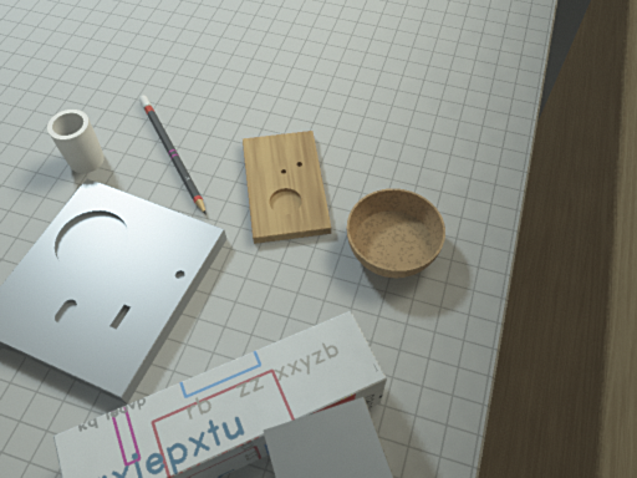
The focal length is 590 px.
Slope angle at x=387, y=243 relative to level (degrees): 0
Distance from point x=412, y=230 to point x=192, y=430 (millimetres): 209
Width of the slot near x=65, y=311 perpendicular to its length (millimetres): 9
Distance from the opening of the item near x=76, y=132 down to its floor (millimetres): 40
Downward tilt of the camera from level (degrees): 58
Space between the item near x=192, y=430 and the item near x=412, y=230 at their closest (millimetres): 47
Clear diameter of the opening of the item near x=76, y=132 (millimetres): 23
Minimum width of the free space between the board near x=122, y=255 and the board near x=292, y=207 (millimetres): 19
